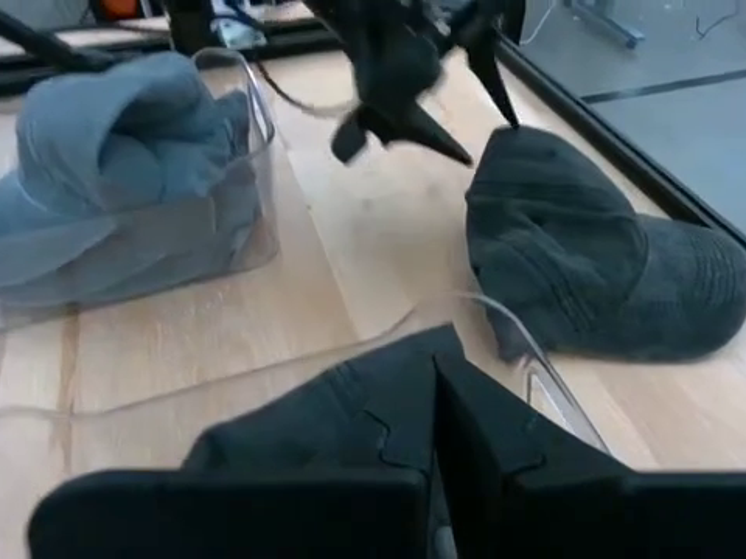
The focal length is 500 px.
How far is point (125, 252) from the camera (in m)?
0.345
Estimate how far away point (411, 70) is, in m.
0.304
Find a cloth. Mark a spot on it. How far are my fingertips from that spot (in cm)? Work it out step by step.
Where the fingertips would meet: at (428, 366), depth ≈ 10.9 cm
Cloth: at (125, 199), depth ≈ 30.5 cm
Forward = object depth - fingertip depth = 30.5 - 10.9 = 19.6 cm
Right of the fingertips ≈ -16.7 cm
Down from the fingertips ≈ -6.9 cm
Distance = √(forward² + right² + down²) = √(19.6² + (-16.7)² + (-6.9)²) = 26.7 cm
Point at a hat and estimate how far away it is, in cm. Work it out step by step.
Pixel: (622, 284)
Edges: (468, 192), (722, 344)
Apparent size = √((722 - 468)² + (344 - 192)²) = 296 px
Physical size ≈ 20.2 cm
Depth = focal length × physical size / apparent size = 500 × 20.2 / 296 = 34.1 cm
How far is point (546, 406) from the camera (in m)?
0.317
